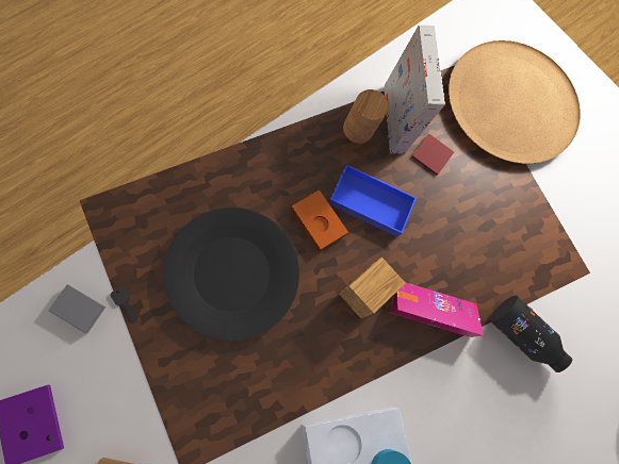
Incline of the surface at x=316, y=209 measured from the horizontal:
0°
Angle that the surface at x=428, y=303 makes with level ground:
36°
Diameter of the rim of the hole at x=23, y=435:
0.011 metres
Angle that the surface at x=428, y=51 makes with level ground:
0°
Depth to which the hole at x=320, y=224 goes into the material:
0.005 metres
